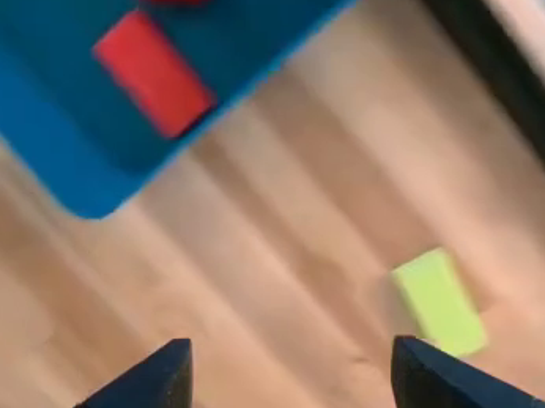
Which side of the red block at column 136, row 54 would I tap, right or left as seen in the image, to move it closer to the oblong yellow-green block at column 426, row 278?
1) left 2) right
1
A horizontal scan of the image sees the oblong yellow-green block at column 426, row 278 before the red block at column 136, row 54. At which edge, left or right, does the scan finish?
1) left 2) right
1
